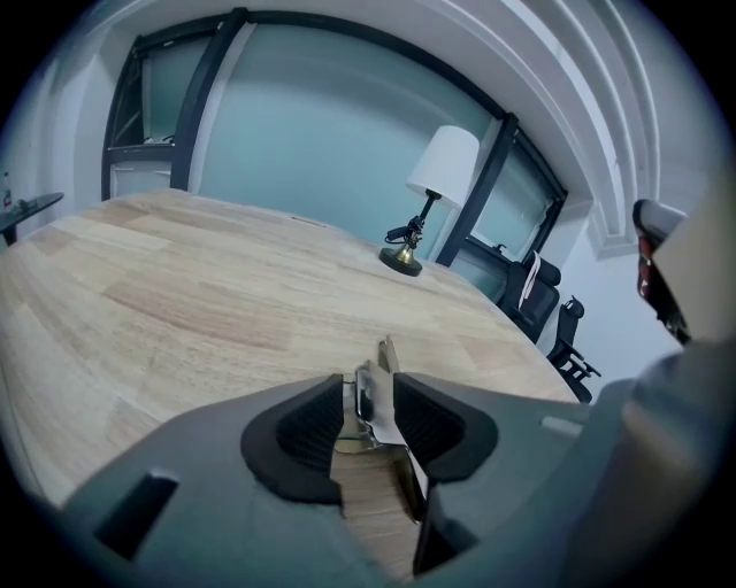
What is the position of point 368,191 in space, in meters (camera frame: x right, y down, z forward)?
(0.002, -0.543, 0.866)

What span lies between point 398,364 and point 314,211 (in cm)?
93.3

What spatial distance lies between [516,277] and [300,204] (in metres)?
1.500

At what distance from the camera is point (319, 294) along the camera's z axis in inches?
9.53

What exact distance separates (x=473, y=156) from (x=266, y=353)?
542 millimetres

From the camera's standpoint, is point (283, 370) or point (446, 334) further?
point (446, 334)

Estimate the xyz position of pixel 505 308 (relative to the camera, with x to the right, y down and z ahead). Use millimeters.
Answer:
(959, 121, 1030)

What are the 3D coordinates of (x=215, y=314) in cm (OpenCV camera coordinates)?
(-15.6, 2.4, 14.4)

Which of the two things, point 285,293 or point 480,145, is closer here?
point 285,293

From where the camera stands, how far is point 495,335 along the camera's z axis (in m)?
0.346

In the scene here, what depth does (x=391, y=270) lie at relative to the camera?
43.8 centimetres

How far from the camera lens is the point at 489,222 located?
1.043m

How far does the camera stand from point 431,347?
0.233m

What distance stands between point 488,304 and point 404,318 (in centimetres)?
44.1

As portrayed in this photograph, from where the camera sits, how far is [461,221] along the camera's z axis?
950 mm

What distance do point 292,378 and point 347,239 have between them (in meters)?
0.475

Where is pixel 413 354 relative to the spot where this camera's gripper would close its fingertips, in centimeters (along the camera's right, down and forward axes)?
(4.9, 2.6, 9.8)

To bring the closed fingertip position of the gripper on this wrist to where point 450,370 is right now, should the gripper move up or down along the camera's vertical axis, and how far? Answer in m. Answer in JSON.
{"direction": "down", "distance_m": 0.051}

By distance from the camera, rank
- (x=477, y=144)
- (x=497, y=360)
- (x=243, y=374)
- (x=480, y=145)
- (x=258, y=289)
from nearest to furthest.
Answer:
(x=243, y=374)
(x=258, y=289)
(x=497, y=360)
(x=477, y=144)
(x=480, y=145)

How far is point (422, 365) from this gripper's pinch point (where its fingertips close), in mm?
111

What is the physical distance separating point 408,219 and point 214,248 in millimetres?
969

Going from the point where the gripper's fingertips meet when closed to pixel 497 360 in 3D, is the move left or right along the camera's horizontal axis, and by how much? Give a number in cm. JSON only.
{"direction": "right", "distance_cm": 22.9}

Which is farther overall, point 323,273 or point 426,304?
point 426,304

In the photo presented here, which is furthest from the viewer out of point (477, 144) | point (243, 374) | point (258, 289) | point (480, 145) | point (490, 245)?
point (490, 245)

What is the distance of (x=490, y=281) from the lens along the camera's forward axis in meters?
1.326

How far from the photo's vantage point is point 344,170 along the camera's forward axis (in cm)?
79.1

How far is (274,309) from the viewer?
18.5 centimetres
